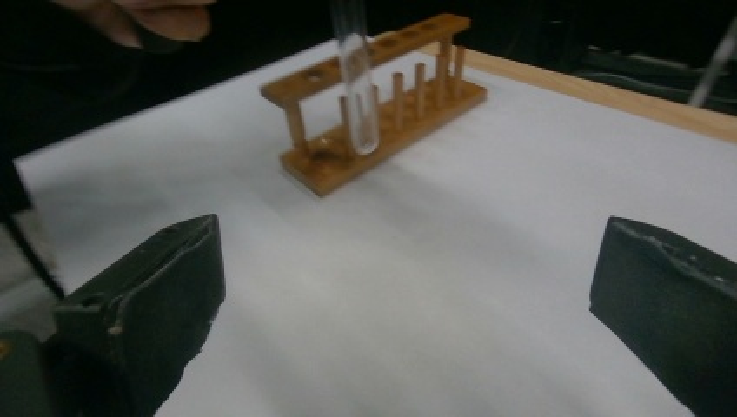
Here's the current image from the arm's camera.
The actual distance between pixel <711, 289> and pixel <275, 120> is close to 43cm.
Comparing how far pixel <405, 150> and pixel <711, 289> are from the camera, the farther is pixel <405, 150>.
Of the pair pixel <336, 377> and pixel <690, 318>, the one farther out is pixel <336, 377>.
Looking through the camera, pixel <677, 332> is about 7cm away.
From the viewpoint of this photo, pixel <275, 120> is 44cm away.
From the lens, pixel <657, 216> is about 29cm away.
